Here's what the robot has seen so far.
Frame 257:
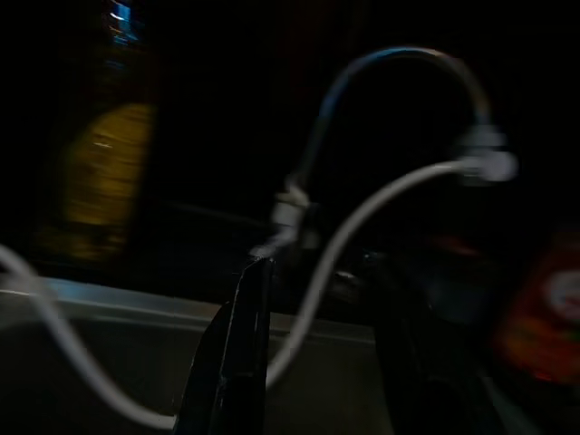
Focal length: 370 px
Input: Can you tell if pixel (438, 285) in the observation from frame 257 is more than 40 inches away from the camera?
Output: No.
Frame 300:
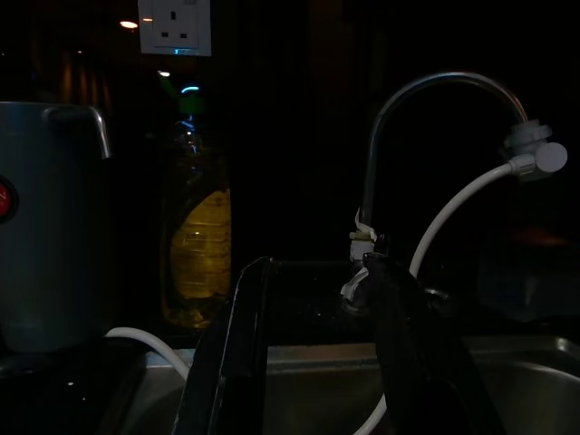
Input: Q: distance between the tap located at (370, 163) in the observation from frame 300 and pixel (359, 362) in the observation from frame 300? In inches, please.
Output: Straight line: 9.0 inches.
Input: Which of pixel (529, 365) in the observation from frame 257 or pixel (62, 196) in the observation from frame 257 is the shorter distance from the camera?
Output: The nearer one is pixel (62, 196) in the observation from frame 257.
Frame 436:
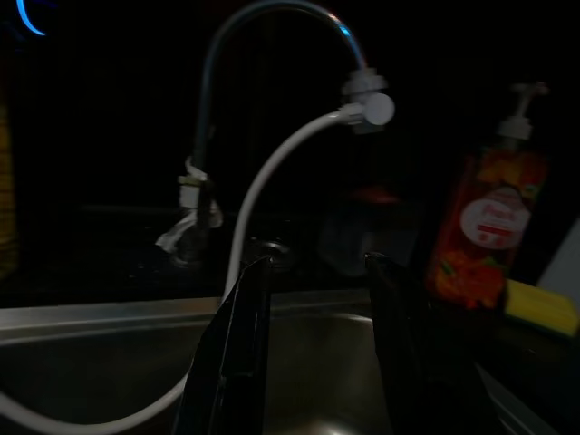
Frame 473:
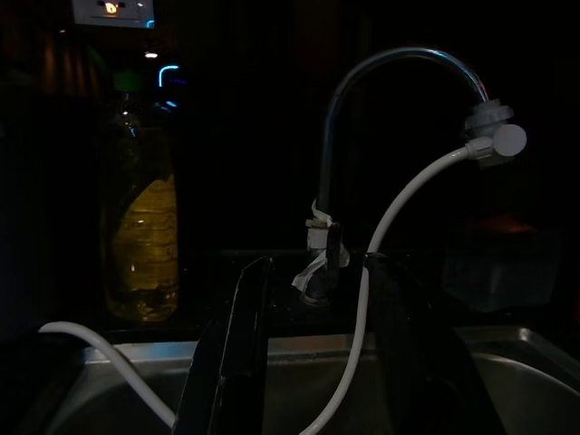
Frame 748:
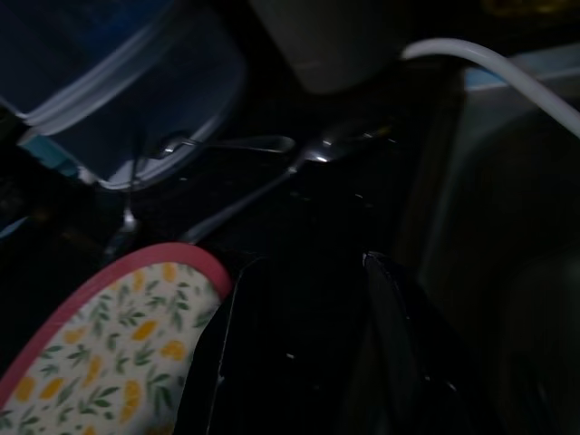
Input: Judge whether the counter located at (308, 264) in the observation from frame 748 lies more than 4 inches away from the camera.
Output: Yes.
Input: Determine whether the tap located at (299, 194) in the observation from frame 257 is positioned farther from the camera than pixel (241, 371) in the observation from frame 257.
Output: Yes.
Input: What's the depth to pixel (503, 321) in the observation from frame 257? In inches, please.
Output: Close to 18.4 inches.
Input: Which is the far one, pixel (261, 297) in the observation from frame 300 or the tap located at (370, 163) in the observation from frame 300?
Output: The farther one is the tap located at (370, 163) in the observation from frame 300.
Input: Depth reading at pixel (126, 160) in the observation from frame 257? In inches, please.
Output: The camera is 13.7 inches from pixel (126, 160) in the observation from frame 257.
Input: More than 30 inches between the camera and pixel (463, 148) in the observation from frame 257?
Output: No.
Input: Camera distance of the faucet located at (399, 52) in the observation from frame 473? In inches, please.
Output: The depth is 13.8 inches.
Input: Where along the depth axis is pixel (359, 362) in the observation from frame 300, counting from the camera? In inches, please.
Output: Pixel (359, 362) in the observation from frame 300 sits about 16.3 inches away.
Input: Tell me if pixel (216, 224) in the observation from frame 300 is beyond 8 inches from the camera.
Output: Yes.
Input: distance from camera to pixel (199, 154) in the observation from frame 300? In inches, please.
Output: It's 15.3 inches away.
